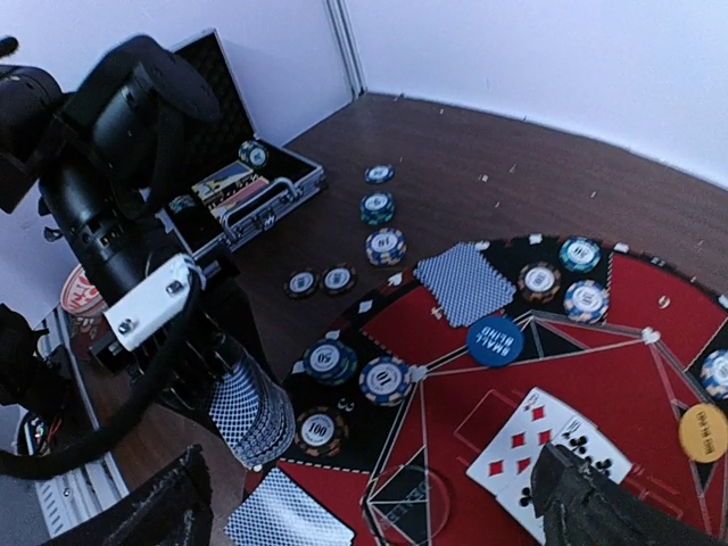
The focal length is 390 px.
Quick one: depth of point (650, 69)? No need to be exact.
37 cm.

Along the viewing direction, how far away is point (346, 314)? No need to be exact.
36 cm.

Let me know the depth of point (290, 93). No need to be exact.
68 cm.

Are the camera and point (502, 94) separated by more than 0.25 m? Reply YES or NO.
YES.

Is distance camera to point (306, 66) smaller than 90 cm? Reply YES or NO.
YES.

